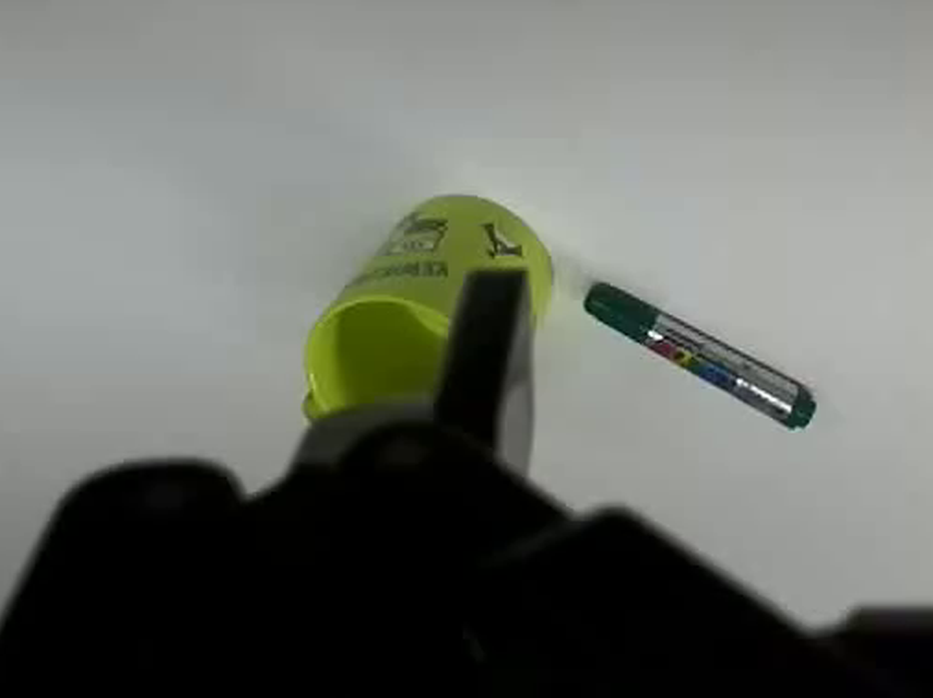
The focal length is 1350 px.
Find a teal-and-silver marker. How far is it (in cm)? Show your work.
Position in the image: (701, 352)
Endpoints: (587, 291), (811, 415)
Apparent span = sqrt((811 - 587)^2 + (415 - 291)^2) = 256 px
True span: about 12.2 cm
Depth = focal length * true span / apparent span = 1350 * 12.2 / 256 = 64.3 cm
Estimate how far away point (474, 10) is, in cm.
59.9
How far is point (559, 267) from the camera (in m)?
0.649
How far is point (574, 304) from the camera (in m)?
0.656
